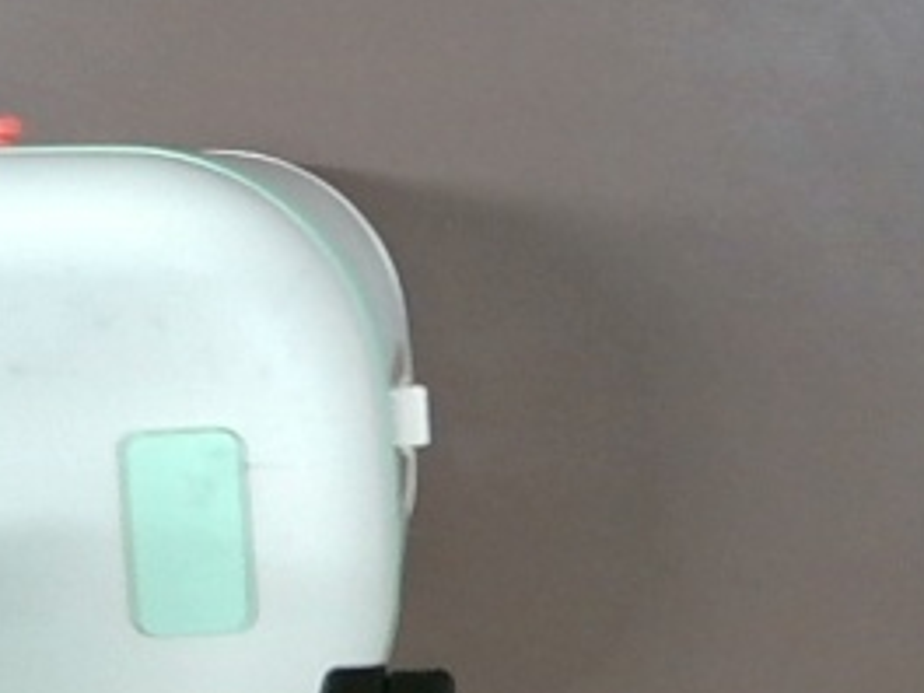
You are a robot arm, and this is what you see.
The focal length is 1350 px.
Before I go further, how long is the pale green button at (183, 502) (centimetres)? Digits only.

4.5

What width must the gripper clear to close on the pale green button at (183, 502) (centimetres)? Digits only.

2.5

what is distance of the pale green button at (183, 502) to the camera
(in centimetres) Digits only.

28.5

